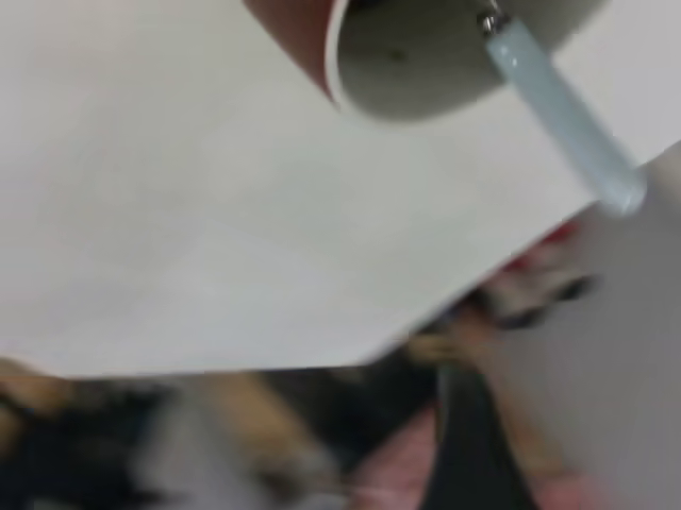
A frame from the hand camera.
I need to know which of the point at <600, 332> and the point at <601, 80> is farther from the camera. the point at <600, 332>
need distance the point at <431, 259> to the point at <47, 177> about 35.4cm
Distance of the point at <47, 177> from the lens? about 26.2cm
